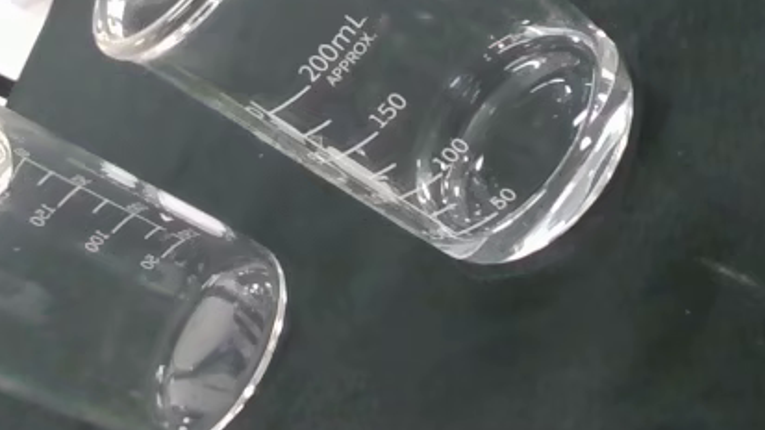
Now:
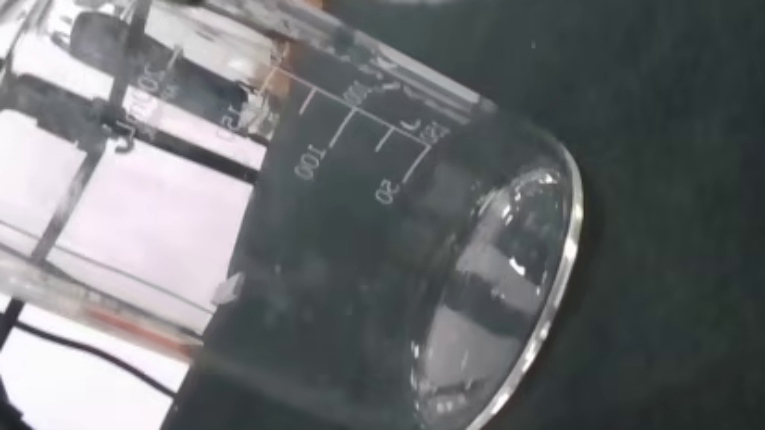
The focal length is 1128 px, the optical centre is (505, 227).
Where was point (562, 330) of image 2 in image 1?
[262, 392]
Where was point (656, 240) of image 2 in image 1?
[325, 352]
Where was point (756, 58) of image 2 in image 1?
[393, 257]
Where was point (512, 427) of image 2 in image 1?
out of view
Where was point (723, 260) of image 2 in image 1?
[357, 382]
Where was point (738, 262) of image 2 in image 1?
[364, 386]
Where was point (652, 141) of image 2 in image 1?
[331, 282]
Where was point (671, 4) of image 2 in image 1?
hidden
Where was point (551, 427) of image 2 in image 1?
out of view
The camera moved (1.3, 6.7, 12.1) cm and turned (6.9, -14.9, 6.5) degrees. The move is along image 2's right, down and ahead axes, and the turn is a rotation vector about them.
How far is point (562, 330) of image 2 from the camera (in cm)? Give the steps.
Match in image 1: (262, 392)
Lens distortion: small
Corrected for the turn = (262, 392) rotated by (-6.9, 14.9, -6.5) degrees = (584, 540)
Shift in y = 540 - 330 = 210 px
Pixels from centre = 540 - 227 = 313 px
Depth = (focal length · move down - pixels from centre · move ahead) / shift = (1128 · 6.7 - 313 · 12.1) / 210 = (7557.6 - 3787.3) / 210 = 3770.3 / 210 = 18.0 cm
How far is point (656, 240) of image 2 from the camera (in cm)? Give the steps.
Match in image 1: (325, 352)
Lens distortion: small
Corrected for the turn = (325, 352) rotated by (-6.9, 14.9, -6.5) degrees = (643, 495)
Shift in y = 495 - 240 = 255 px
Pixels from centre = 495 - 227 = 268 px
Depth = (focal length · move down - pixels from centre · move ahead) / shift = (1128 · 6.7 - 268 · 12.1) / 255 = (7557.6 - 3242.8) / 255 = 4314.8 / 255 = 16.9 cm
